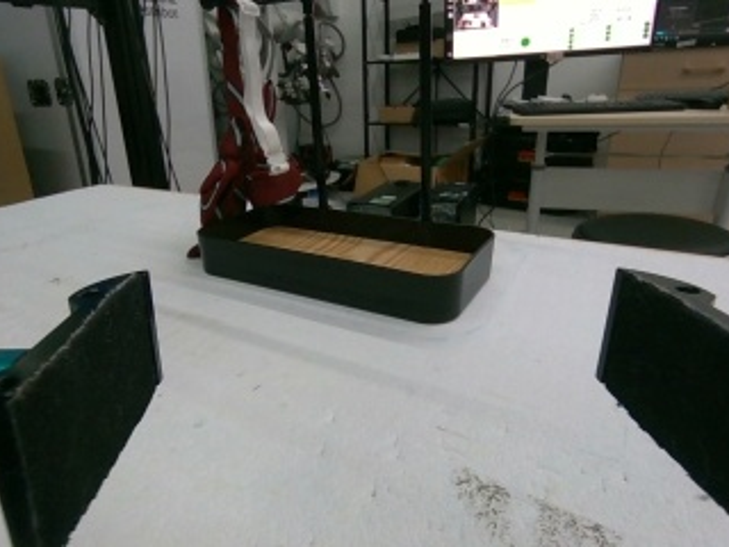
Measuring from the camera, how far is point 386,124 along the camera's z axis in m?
3.105

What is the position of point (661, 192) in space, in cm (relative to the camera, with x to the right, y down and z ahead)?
(98.0, -26.9, 171.3)

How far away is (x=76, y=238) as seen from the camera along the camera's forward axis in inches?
17.52

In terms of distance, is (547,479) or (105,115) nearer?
(547,479)

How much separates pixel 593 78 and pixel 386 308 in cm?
277.7

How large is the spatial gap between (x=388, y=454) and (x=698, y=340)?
0.438 feet

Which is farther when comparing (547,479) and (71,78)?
(71,78)

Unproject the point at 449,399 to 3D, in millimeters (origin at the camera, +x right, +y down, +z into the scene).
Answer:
(37, 55, 219)

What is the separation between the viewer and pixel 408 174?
2.595 metres

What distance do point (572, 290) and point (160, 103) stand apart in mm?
2389

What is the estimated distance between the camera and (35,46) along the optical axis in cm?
195.9

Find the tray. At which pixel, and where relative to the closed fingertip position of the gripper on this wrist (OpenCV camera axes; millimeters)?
[345, 279], offset (-12, -3, 185)

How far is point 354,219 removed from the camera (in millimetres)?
395

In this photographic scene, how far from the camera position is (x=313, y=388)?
0.227m

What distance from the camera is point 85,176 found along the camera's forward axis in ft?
6.542

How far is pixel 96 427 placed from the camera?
7.2cm

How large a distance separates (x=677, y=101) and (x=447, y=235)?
140.1 centimetres

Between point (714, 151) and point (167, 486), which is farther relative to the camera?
point (714, 151)
